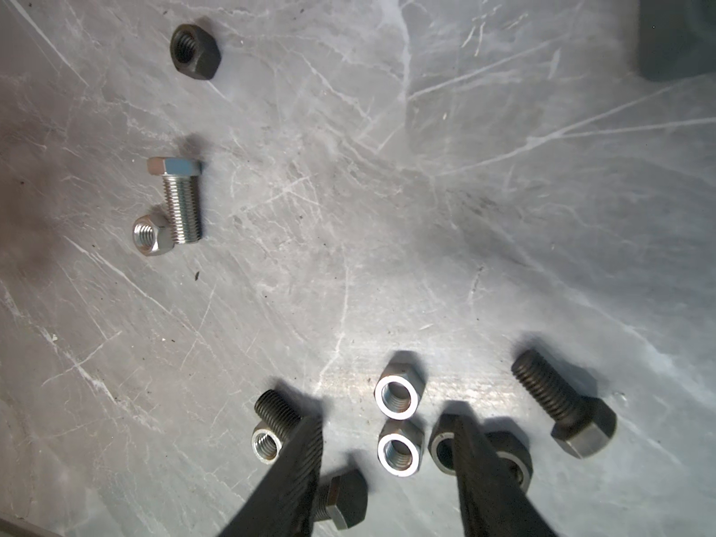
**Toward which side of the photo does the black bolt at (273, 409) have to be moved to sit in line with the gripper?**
right

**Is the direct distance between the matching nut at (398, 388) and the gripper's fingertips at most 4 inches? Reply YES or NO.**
YES

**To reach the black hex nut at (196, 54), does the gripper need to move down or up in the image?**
up

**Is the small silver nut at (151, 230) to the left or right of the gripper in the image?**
left

